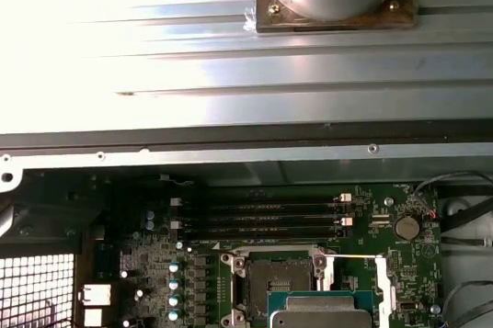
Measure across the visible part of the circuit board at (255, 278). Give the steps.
Physical size ~ 27.8 cm
Endpoints: (128, 282), (441, 273)
Apparent size = sqrt((441 - 128)**2 + (282 - 273)**2) = 313 px
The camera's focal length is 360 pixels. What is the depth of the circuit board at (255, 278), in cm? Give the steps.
Distance = focal length * physical size / apparent size = 360 * 27.8 / 313 = 32.0 cm
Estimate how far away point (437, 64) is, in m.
0.355
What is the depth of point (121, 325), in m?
0.316
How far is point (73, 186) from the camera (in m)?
0.251
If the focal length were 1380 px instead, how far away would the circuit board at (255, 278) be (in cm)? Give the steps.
Distance = focal length * physical size / apparent size = 1380 * 27.8 / 313 = 122.6 cm
